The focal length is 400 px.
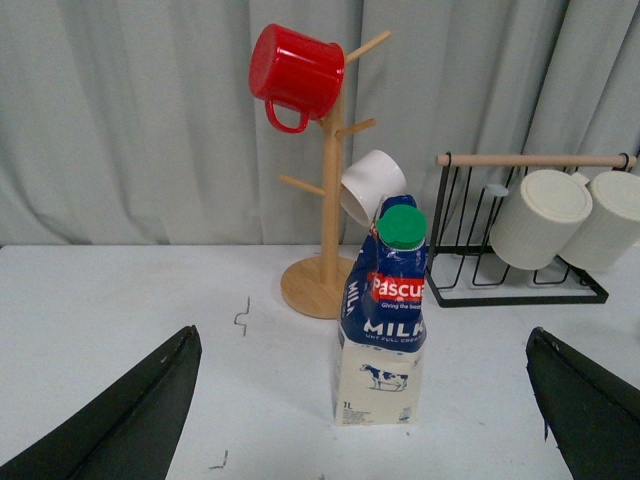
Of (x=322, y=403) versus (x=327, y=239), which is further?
(x=327, y=239)

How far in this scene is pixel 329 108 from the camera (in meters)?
0.38

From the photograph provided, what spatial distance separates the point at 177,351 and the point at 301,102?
1.069ft

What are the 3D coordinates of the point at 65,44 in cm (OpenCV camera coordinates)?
(-27.5, -21.9, 42.9)

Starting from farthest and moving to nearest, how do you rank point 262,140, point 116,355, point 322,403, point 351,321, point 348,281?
point 262,140 → point 116,355 → point 322,403 → point 348,281 → point 351,321

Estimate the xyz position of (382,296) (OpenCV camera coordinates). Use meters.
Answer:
(0.042, 0.034, 0.270)

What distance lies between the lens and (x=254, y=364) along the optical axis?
0.42 metres

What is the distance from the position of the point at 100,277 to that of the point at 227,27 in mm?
363

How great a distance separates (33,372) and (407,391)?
37.3 centimetres

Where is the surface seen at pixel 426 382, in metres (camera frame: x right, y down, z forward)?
(0.108, 0.138, 0.404)

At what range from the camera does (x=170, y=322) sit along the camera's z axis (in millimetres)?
472

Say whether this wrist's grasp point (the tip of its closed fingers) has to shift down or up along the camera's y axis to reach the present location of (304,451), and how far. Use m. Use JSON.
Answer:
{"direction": "down", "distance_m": 0.153}

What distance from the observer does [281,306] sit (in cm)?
50.3

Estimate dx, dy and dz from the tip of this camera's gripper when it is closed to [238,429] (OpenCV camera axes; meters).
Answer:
(-0.081, 0.142, 0.252)

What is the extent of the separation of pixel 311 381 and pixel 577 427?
1.116ft

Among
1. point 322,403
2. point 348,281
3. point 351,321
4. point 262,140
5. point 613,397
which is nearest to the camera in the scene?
point 613,397

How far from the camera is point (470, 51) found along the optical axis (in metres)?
0.47

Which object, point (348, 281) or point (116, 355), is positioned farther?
point (116, 355)

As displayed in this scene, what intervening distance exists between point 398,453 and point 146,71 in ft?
1.55

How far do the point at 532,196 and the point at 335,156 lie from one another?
0.21 meters

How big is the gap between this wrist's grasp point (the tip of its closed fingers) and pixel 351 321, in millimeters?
202

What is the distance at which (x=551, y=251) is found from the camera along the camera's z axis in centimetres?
44.8

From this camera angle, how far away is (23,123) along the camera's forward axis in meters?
0.48

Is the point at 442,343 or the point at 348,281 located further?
the point at 442,343

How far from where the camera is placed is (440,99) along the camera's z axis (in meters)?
0.50

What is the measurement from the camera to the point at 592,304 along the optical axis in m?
0.52

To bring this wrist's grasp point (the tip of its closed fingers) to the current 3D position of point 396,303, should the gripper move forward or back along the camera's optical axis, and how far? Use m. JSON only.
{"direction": "forward", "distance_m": 0.169}
